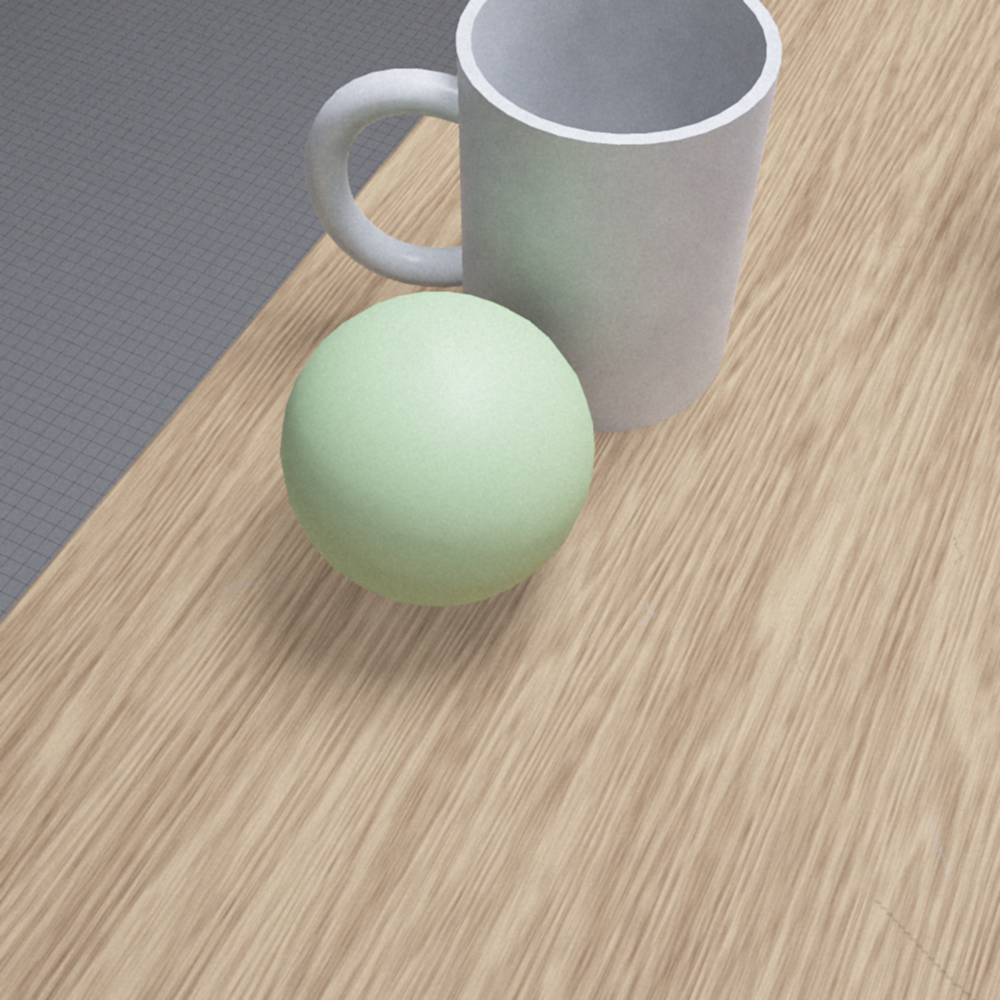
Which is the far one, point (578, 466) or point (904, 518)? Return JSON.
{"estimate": "point (904, 518)"}
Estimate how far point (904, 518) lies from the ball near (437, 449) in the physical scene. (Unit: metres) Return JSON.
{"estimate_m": 0.127}
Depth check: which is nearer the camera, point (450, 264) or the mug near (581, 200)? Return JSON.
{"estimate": "mug near (581, 200)"}
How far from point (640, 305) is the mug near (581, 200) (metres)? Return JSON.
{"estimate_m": 0.034}
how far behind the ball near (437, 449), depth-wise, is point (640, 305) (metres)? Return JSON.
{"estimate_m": 0.045}
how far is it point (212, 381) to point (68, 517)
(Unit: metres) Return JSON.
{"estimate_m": 1.101}
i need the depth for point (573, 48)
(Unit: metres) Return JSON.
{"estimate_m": 0.330}
